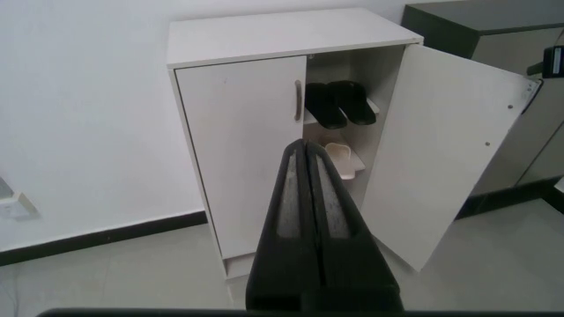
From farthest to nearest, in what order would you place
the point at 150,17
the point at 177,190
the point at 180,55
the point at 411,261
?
the point at 177,190, the point at 411,261, the point at 150,17, the point at 180,55

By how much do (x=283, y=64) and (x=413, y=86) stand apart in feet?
1.137

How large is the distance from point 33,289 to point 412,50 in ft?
4.938

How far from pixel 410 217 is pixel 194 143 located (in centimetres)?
68.5

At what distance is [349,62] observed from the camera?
1.000m

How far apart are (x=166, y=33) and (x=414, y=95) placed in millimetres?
679

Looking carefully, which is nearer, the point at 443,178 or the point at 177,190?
the point at 443,178

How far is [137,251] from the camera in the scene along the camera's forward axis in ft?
3.926

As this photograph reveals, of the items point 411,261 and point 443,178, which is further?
point 411,261

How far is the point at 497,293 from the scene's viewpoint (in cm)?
110.8

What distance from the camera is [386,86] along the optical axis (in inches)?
32.01

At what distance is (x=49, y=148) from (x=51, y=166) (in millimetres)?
76

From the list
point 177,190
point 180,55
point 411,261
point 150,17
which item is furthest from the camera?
point 177,190

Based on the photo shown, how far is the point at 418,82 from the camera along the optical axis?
70.5cm

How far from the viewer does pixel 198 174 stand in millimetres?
710

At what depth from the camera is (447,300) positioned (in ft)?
3.559

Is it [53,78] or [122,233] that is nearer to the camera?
[53,78]

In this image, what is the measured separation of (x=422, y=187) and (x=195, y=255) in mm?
899

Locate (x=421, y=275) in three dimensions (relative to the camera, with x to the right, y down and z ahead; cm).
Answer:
(56.6, 45.6, 115.7)

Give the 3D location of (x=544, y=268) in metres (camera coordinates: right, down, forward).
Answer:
(1.089, 0.439, 1.188)

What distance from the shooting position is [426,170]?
2.605 feet

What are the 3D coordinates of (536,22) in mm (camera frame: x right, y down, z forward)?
(694, -381, 782)

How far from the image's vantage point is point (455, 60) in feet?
2.008
